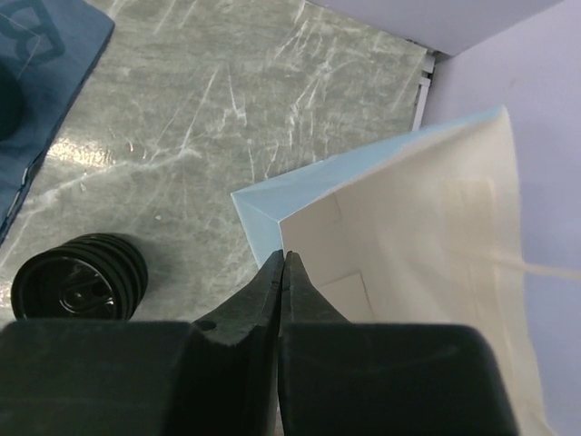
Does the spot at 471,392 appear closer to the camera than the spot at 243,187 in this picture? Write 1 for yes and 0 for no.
1
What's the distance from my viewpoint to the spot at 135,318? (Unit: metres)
0.378
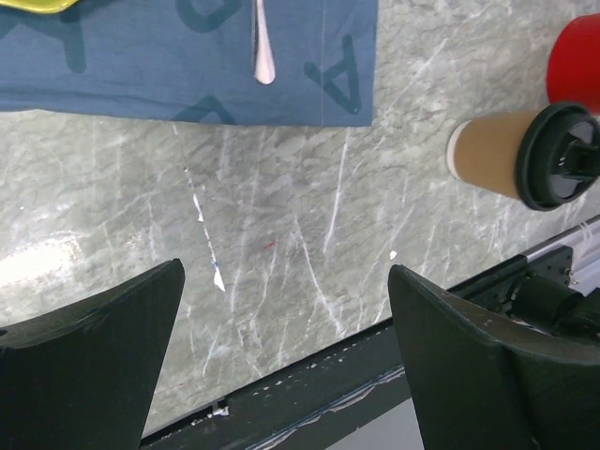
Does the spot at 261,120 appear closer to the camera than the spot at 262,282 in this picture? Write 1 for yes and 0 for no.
1
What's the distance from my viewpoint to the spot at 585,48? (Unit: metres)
0.369
